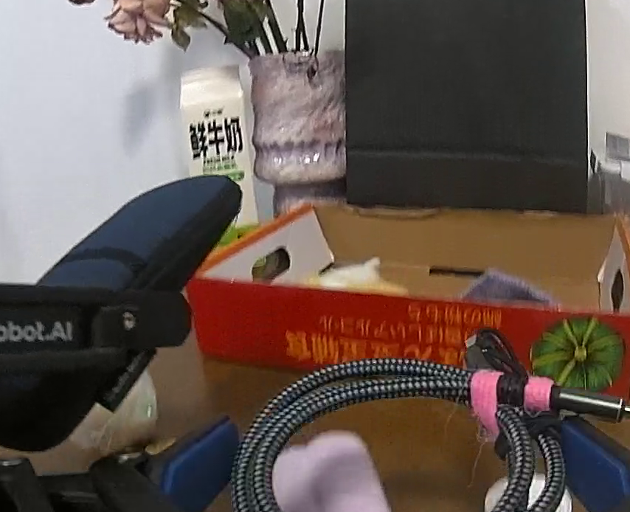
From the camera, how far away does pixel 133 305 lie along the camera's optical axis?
14.0cm

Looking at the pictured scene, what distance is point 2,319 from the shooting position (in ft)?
0.38

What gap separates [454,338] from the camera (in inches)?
12.77

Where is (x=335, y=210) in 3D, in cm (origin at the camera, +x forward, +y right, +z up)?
(58.5, 2.1, 4.8)

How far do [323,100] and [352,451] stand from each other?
0.43 m

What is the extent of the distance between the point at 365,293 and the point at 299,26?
1.096ft

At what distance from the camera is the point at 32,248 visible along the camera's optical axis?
1.09m

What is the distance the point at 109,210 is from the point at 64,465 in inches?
27.44

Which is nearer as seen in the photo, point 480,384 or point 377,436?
point 480,384

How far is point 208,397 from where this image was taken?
0.37m

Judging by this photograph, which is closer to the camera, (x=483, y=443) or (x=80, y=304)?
(x=80, y=304)

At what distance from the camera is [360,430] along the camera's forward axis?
31.8 centimetres

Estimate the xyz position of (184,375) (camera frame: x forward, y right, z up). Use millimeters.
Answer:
(408, -102, -89)

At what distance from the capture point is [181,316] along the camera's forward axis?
0.539ft

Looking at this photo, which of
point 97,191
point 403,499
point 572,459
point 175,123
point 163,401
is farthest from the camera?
point 97,191

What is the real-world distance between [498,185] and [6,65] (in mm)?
1010

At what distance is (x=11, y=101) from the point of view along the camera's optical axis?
0.99 m

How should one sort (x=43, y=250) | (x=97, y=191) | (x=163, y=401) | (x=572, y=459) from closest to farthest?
(x=572, y=459), (x=163, y=401), (x=97, y=191), (x=43, y=250)

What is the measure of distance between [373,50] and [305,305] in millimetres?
306

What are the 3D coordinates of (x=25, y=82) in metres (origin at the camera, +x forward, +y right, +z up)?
(0.955, -0.591, 0.349)

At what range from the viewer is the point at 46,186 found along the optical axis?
1002 millimetres

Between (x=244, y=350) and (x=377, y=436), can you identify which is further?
(x=244, y=350)

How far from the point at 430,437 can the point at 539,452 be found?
0.19m
